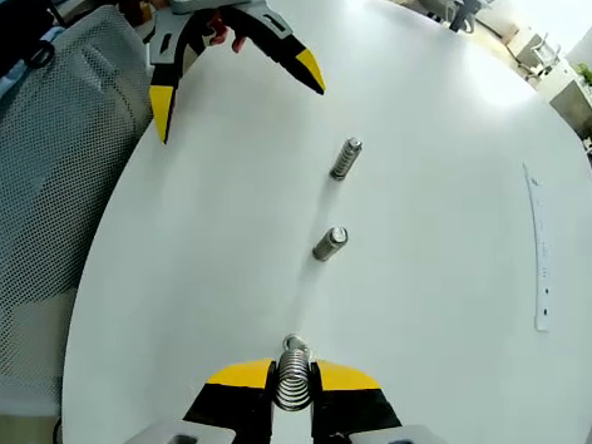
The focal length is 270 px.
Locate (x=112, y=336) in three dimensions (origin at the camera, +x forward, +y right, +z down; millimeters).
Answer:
(182, -165, 102)

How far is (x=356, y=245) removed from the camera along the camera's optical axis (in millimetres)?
245

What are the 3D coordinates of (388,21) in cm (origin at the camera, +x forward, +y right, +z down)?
(43.5, 20.5, -43.9)

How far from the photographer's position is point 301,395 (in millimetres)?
86

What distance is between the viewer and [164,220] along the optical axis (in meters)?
0.23

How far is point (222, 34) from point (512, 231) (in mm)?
456

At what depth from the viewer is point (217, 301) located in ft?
0.69

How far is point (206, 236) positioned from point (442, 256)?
24.1cm

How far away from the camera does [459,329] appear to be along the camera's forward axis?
231mm

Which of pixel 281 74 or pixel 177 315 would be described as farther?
pixel 281 74

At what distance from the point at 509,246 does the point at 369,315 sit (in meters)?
0.24

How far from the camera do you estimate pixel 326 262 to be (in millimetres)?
236

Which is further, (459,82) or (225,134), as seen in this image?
(459,82)

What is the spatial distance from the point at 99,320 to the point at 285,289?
17.9cm

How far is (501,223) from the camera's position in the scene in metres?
0.29

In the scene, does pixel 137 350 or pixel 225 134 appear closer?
pixel 137 350

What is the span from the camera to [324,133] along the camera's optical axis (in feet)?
0.94

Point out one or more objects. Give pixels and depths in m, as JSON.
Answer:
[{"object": "spring", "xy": [292, 373], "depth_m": 0.096}]
